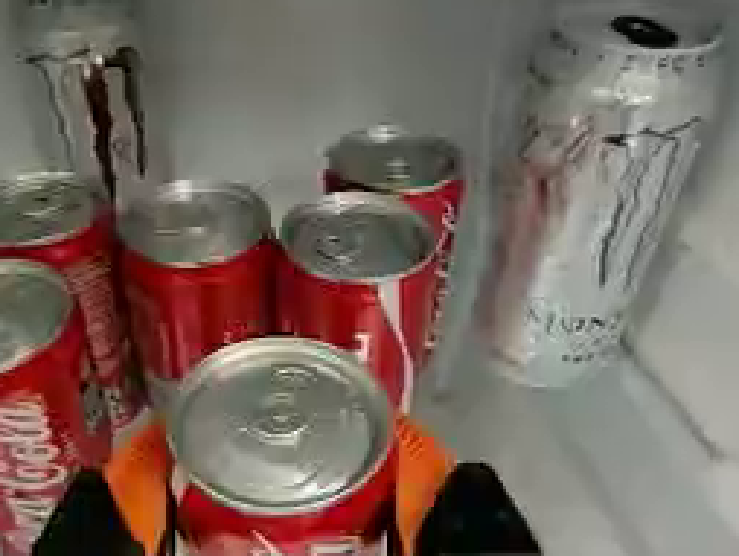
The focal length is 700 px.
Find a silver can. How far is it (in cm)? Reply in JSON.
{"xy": [626, 71], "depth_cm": 22.6}
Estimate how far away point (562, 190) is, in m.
0.258
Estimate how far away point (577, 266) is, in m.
0.273
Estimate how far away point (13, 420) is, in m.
0.204
